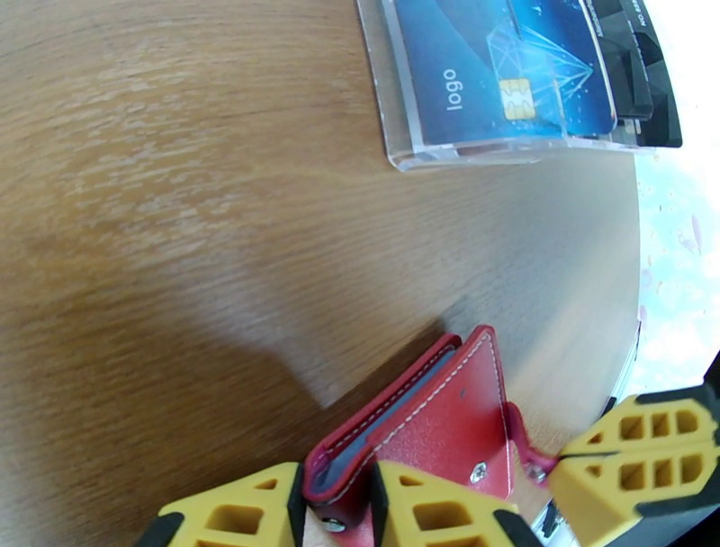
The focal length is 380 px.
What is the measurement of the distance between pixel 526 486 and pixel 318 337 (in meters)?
0.206

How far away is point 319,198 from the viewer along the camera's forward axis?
3.41 inches

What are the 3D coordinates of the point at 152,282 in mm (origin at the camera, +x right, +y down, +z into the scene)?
(-37, 0, 66)

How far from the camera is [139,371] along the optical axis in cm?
6.6

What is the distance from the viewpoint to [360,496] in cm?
8.4

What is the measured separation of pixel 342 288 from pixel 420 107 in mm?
51

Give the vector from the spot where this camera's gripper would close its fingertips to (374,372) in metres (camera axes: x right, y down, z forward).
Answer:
(0.006, -0.024, 0.013)

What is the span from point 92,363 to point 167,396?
1.8 centimetres

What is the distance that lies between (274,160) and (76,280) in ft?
0.159

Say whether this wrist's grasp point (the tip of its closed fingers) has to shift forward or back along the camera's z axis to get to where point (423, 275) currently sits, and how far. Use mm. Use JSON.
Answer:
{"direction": "forward", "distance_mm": 20}

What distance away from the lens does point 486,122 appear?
83mm

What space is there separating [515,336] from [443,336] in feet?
0.177

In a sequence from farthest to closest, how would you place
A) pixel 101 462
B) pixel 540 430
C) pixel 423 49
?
pixel 540 430
pixel 423 49
pixel 101 462

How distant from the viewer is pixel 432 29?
0.266ft

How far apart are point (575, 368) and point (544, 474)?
0.144 meters

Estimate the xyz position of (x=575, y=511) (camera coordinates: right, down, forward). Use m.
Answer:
(0.076, 0.074, 0.087)

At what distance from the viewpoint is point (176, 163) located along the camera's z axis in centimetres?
6.6

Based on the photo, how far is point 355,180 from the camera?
92 millimetres

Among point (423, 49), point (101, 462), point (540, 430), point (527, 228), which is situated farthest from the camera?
point (540, 430)

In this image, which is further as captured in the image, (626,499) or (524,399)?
(524,399)

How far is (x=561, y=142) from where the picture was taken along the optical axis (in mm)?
76

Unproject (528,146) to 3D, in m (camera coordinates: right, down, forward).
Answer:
(0.045, -0.033, 0.080)

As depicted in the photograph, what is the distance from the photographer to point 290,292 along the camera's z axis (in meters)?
0.085

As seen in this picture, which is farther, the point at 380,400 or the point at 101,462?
the point at 380,400

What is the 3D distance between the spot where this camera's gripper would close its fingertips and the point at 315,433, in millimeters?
14

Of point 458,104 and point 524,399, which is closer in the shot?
point 458,104

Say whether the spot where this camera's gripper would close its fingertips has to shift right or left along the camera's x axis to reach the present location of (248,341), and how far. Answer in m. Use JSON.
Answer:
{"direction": "left", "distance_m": 0.023}
